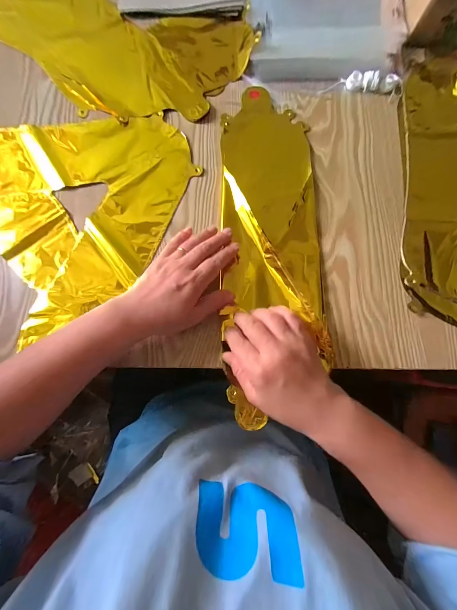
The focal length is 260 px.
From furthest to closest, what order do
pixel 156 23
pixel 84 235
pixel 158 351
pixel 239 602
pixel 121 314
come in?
1. pixel 156 23
2. pixel 84 235
3. pixel 158 351
4. pixel 121 314
5. pixel 239 602

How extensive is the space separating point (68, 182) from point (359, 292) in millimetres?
418

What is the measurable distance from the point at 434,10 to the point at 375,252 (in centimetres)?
37.6

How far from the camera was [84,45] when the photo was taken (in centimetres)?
41.8

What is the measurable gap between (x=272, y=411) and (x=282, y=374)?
0.04 m

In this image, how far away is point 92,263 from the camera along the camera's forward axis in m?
0.34

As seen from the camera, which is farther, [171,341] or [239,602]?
[171,341]

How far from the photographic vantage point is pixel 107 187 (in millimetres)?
366

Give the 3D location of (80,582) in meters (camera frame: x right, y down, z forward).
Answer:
(-0.090, 0.169, 0.159)

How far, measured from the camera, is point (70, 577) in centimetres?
16.4

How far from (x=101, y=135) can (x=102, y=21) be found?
226 mm

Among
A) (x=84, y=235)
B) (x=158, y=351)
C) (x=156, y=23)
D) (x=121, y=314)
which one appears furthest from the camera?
(x=156, y=23)

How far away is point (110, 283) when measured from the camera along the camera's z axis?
1.119 feet

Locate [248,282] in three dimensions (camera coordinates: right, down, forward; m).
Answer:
(0.025, -0.029, 0.335)

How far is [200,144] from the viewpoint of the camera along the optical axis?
0.38m

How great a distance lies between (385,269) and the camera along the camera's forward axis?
34.3 centimetres

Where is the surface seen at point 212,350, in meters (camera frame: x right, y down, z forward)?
(-0.020, 0.056, 0.320)

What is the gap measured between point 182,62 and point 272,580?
0.60 m

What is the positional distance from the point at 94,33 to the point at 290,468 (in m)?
0.68

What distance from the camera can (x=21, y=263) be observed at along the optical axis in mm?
335

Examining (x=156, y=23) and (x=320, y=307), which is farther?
(x=156, y=23)

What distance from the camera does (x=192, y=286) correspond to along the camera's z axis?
27.9 cm

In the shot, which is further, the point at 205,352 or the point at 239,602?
the point at 205,352
